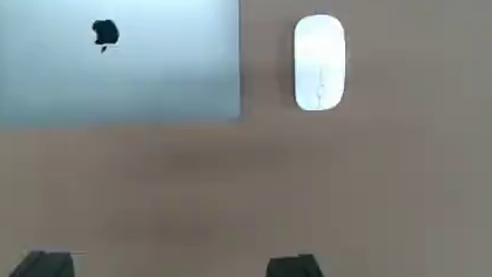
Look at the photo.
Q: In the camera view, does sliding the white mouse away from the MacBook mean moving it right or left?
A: Right.
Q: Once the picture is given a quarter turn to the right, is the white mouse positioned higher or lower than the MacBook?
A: Lower.
